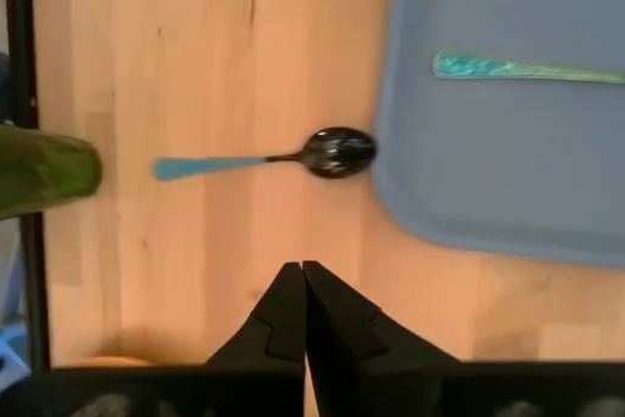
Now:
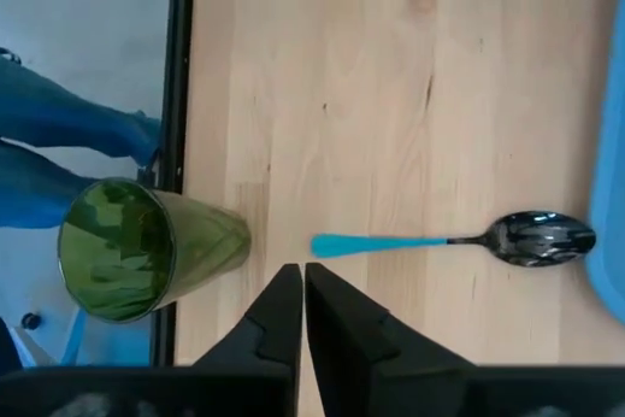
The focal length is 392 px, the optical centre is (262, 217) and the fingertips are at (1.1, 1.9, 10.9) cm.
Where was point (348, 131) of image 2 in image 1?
[182, 56]
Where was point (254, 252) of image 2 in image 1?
[106, 180]
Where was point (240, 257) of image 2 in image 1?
[92, 184]
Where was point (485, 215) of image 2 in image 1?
[301, 132]
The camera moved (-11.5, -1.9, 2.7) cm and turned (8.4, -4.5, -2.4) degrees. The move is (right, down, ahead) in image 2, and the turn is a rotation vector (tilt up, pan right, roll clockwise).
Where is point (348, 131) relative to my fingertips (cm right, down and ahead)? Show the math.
In image 1: (182, 56)
Lens distortion: small
Without the rotation = (182, 56) rotated by (-8.4, 4.5, 2.4) degrees = (222, 119)
Disparity in x = 222 - 348 = -126 px
Pixels from centre = 222 - 262 = -40 px
Depth = (focal length × move right - pixels from centre × move ahead) / disparity = (392 × (-11.5) - (-40) × 2.7) / (-126) = (-4508 - (-108)) / (-126) = -4400 / (-126) = 34.9 cm
Right of the camera = (x - centre x) × depth / focal length = (348 - 262) × 34.9 / 392 = 7.7 cm
Down from the camera = (y - centre y) × depth / focal length = (131 - 217) × 34.9 / 392 = -7.7 cm
Offset = (right, down, depth) - fingertips = (7.7, -7.7, 34.9) - (1.1, 1.9, 10.9) = (6.6, -9.6, 24.0) cm
Between the fingers? no
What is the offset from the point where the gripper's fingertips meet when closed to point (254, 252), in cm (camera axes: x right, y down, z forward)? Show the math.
In image 1: (106, 180)
Lens distortion: small
Without the rotation = (106, 180) rotated by (-8.4, 4.5, 2.4) degrees = (142, 232)
Disparity in x = 142 - 254 = -112 px
Pixels from centre = 142 - 262 = -120 px
Depth = (focal length × move right - pixels from centre × move ahead) / disparity = (392 × (-11.5) - (-120) × 2.7) / (-112) = (-4508 - (-324)) / (-112) = -4184 / (-112) = 37.4 cm
Right of the camera = (x - centre x) × depth / focal length = (254 - 262) × 37.4 / 392 = -0.8 cm
Down from the camera = (y - centre y) × depth / focal length = (252 - 217) × 37.4 / 392 = 3.3 cm
Offset = (right, down, depth) - fingertips = (-0.8, 3.3, 37.4) - (1.1, 1.9, 10.9) = (-1.9, 1.4, 26.5) cm
Between the fingers? no
